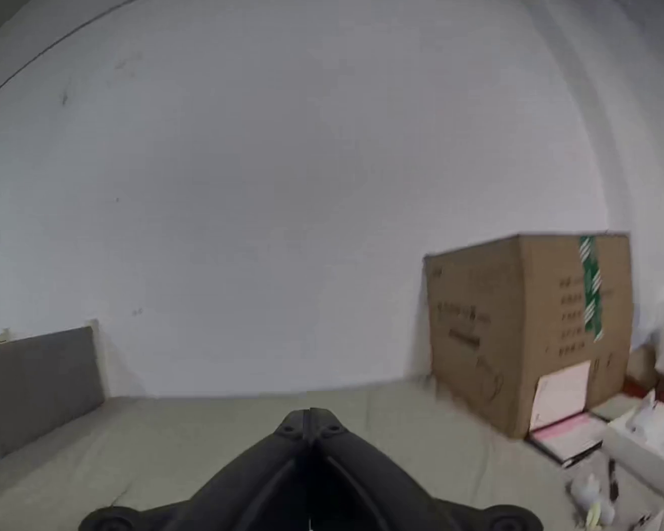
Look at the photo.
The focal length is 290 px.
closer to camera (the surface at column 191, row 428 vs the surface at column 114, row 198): surface at column 191, row 428
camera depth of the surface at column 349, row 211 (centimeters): 115
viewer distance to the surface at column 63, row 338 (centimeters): 78
